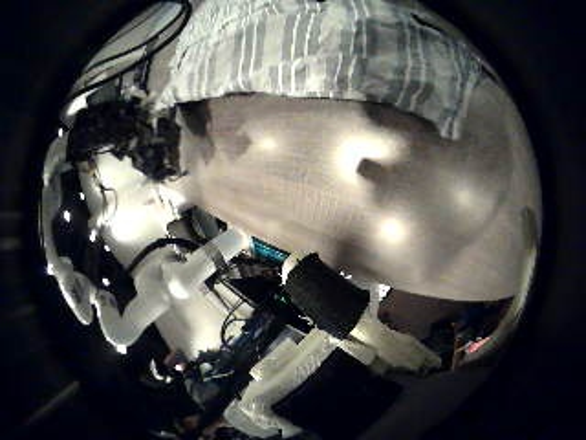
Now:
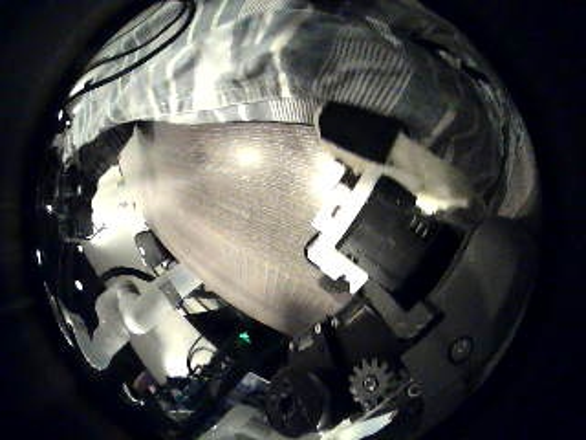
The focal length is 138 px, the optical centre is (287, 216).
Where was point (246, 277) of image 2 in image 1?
[300, 207]
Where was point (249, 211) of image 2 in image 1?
[309, 151]
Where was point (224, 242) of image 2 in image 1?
[285, 181]
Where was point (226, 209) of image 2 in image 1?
[290, 155]
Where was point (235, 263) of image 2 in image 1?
[293, 196]
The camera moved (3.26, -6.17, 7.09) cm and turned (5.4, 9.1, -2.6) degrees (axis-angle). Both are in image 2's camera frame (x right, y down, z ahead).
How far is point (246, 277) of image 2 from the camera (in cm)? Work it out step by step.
Match in image 1: (300, 207)
Lens distortion: small
Without the rotation = (300, 207) rotated by (-5.4, -9.1, 2.6) degrees = (278, 220)
Disparity in y = 220 - 277 = -57 px
Pixels from centre = 220 - 216 = 4 px
Depth = (focal length * move down - pixels from centre * move ahead) / disparity = (138 * (-6.17) - 4 * 7.09) / (-57) = (-851.46 - 28.36) / (-57) = -879.82 / (-57) = 15.4 cm
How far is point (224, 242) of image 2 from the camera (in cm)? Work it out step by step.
Match in image 1: (285, 181)
Lens distortion: small
Without the rotation = (285, 181) rotated by (-5.4, -9.1, 2.6) degrees = (264, 194)
Disparity in y = 194 - 242 = -48 px
Pixels from centre = 194 - 216 = -22 px
Depth = (focal length * move down - pixels from centre * move ahead) / disparity = (138 * (-6.17) - (-22) * 7.09) / (-48) = (-851.46 - (-155.98)) / (-48) = -695.48 / (-48) = 14.5 cm
